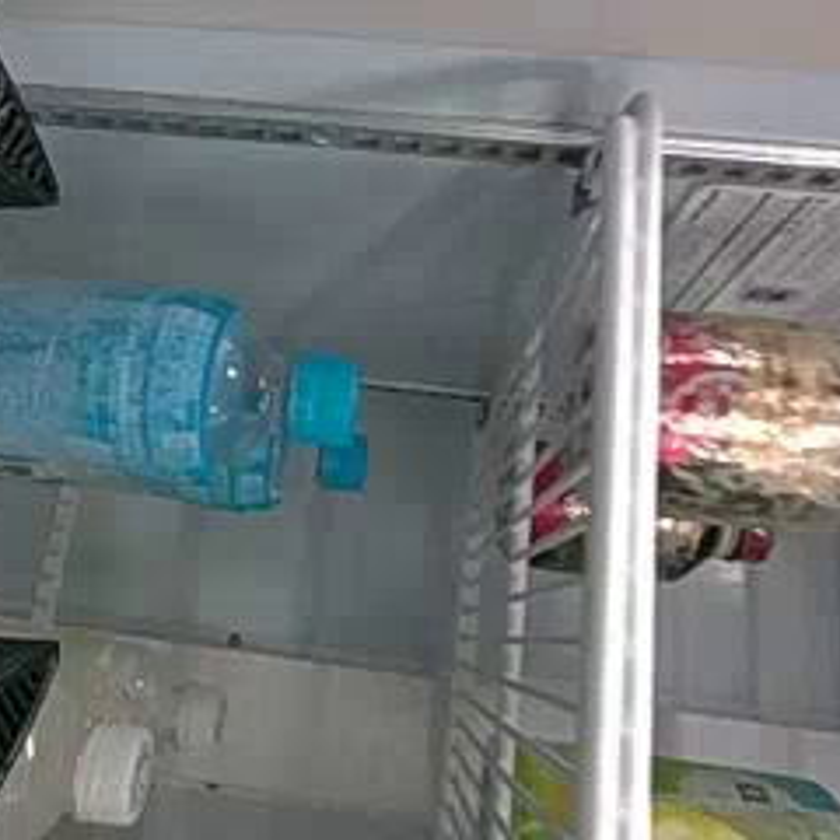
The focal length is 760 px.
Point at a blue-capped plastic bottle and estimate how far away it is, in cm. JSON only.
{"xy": [110, 379], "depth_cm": 24.0}
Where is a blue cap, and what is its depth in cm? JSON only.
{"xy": [327, 376], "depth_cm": 25.2}
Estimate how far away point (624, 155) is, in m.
0.205
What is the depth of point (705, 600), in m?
0.518
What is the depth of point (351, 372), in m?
0.254
